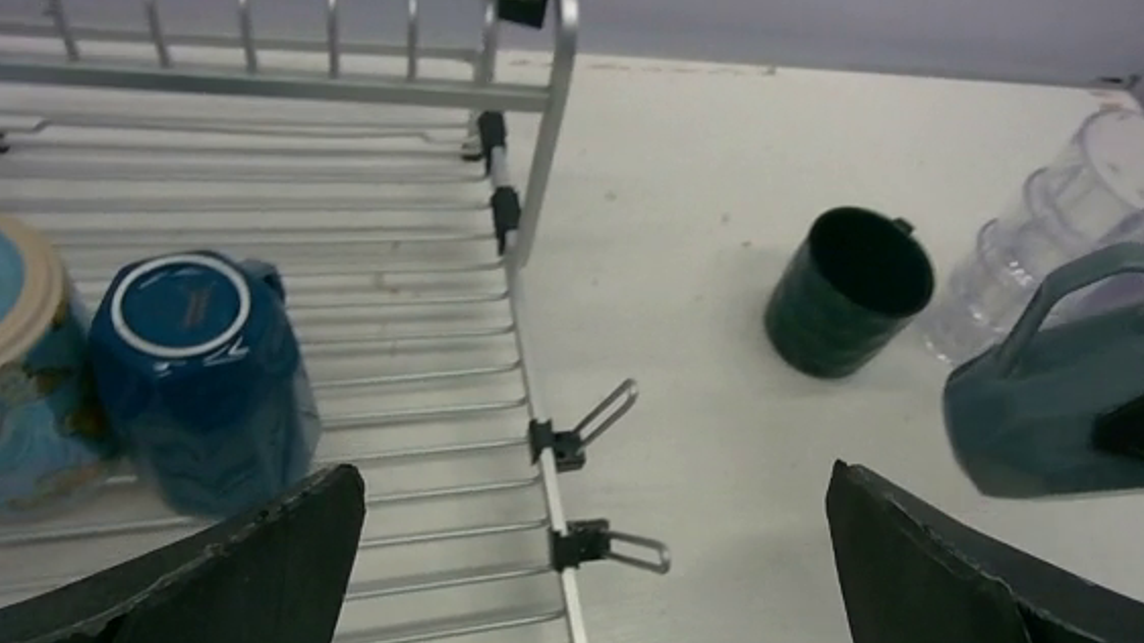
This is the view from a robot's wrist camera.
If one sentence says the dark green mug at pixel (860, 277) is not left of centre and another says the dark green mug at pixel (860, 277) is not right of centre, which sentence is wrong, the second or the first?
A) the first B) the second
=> B
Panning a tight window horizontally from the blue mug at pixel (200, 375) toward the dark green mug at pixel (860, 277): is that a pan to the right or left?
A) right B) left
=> A
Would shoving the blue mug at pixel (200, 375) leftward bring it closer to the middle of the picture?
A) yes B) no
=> B
